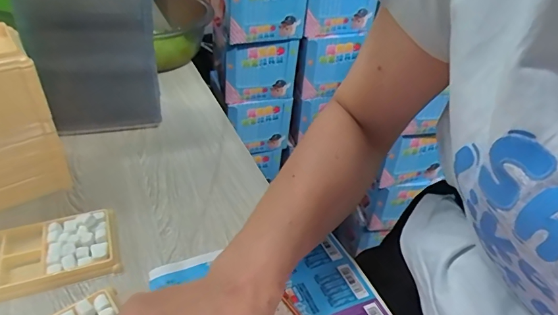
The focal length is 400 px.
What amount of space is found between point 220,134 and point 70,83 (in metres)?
0.188

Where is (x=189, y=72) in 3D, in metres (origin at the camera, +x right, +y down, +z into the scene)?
(-0.153, -0.143, 0.673)

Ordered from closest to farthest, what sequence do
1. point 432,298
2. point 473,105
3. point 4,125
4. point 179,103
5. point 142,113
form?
point 473,105 < point 432,298 < point 4,125 < point 142,113 < point 179,103

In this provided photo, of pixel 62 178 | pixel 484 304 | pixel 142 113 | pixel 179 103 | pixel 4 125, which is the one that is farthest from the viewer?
pixel 179 103

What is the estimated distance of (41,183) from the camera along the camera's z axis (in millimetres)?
403

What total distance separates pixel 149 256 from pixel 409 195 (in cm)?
65.6

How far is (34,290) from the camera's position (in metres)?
0.321

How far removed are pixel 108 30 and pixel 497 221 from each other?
0.417 meters

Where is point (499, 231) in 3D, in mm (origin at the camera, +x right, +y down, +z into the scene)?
(107, 36, 207)

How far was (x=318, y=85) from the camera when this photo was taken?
2.812ft

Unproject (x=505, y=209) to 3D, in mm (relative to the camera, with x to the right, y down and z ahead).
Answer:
(102, 23, 191)

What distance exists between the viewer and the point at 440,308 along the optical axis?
1.006ft

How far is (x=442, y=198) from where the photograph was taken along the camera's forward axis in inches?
15.75

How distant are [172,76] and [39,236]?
0.355 meters

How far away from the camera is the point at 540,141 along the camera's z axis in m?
0.176

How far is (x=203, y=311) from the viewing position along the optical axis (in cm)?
22.7

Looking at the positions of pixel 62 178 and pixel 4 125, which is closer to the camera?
pixel 4 125

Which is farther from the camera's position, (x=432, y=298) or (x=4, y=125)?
(x=4, y=125)

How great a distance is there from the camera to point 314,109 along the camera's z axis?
2.878ft

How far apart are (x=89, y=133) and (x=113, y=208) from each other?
0.499 ft

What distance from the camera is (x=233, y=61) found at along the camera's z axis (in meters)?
0.777

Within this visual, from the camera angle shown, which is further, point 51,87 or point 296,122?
point 296,122

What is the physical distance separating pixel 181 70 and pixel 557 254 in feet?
1.949
